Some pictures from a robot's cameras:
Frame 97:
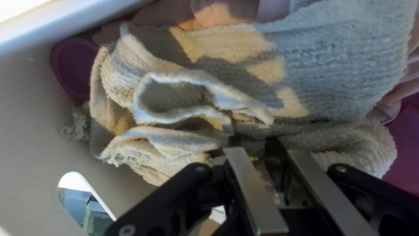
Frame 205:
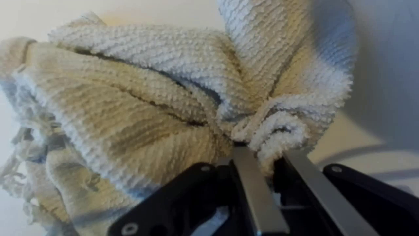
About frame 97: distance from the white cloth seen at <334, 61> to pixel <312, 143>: 5.1 cm.
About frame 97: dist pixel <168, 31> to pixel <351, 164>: 14.9 cm.
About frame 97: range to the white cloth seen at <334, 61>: 11.6 cm.
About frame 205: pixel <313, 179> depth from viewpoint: 10.4 cm.
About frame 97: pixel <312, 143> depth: 14.4 cm.
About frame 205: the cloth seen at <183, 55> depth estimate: 13.1 cm.
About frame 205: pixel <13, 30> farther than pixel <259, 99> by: 4.6 cm.
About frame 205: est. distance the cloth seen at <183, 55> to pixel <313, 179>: 8.9 cm.
